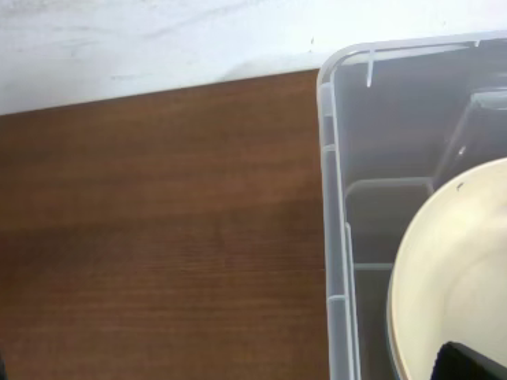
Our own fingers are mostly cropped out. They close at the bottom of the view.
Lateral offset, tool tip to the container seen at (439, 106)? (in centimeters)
right by 13.7 cm

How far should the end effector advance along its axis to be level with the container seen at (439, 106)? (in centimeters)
about 21.5 cm

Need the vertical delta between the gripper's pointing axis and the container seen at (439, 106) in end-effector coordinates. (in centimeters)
up by 0.8 cm

